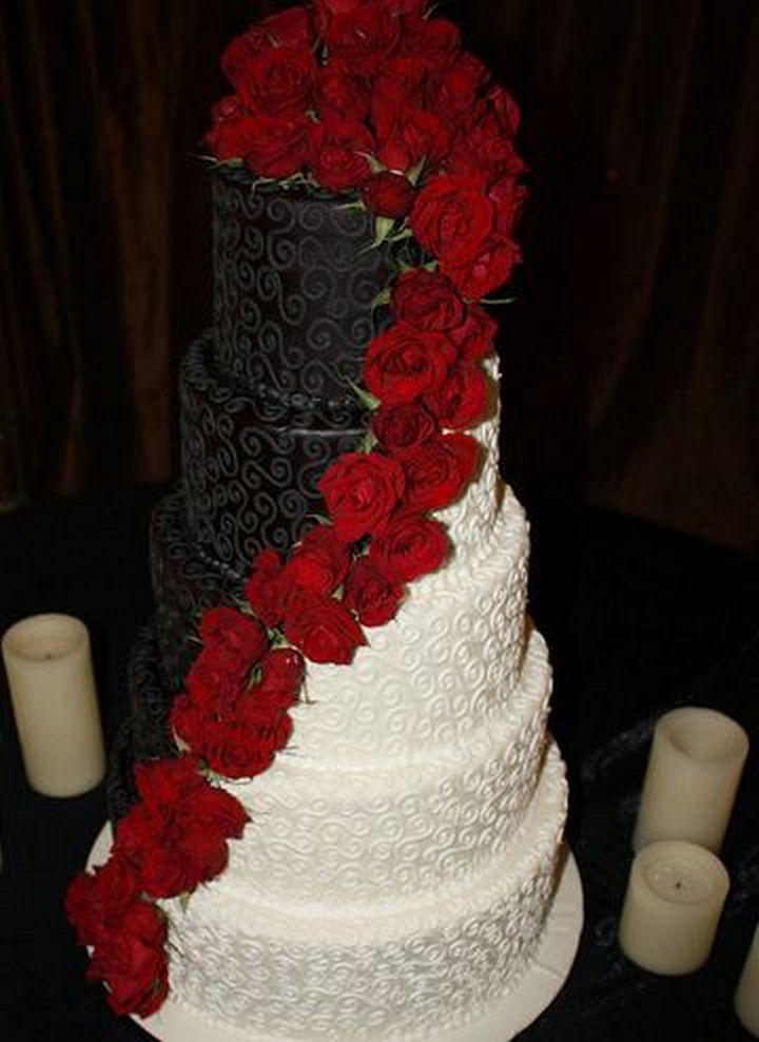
- deeper object, the white cake tier @ (393, 811) vs the white pillar candle @ (691, 777): the white pillar candle
- real distance the white pillar candle @ (691, 777) to the white cake tier @ (393, 811): 0.3 meters
